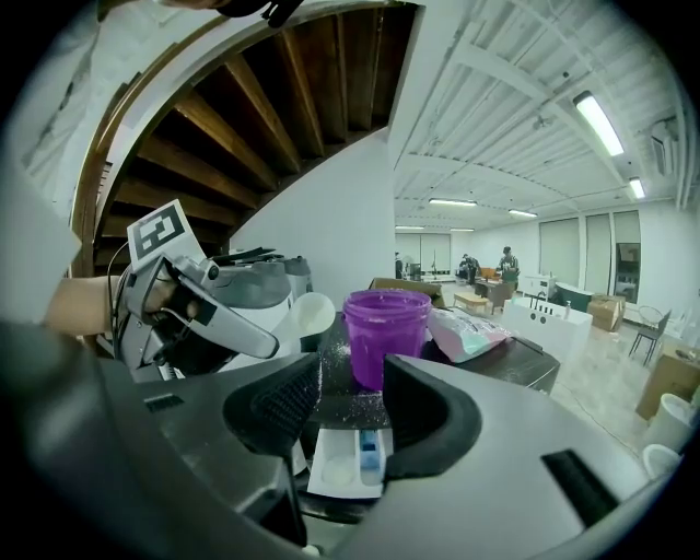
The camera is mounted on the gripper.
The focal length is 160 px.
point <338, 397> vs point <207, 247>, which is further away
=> point <207, 247>
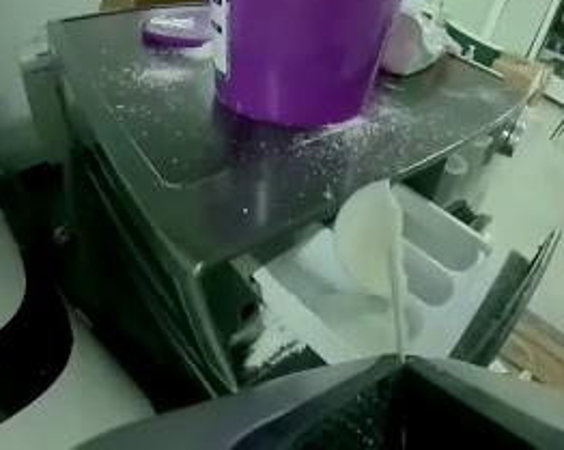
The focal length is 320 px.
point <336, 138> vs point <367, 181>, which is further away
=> point <336, 138>
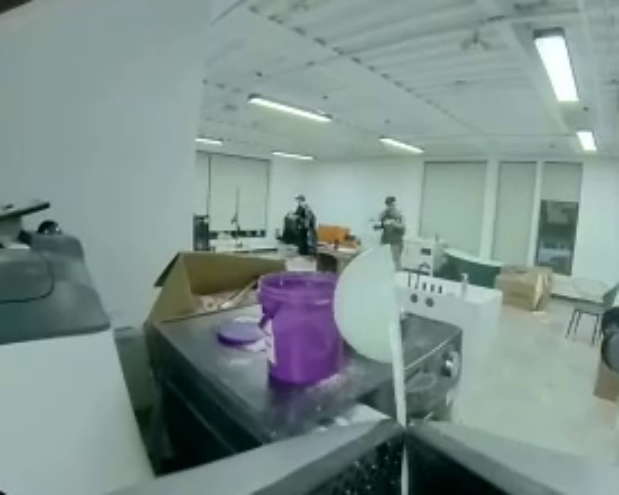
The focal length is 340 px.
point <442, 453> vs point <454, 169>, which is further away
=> point <454, 169>
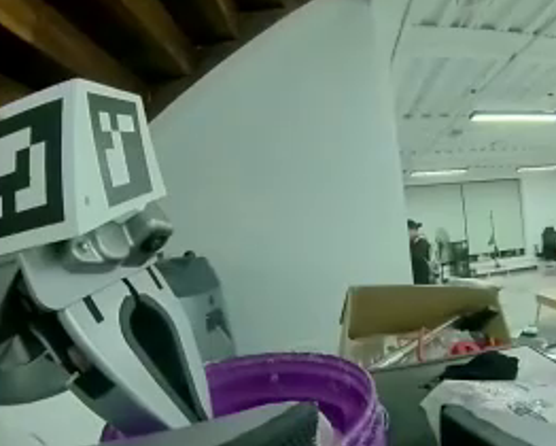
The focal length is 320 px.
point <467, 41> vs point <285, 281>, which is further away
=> point <467, 41>
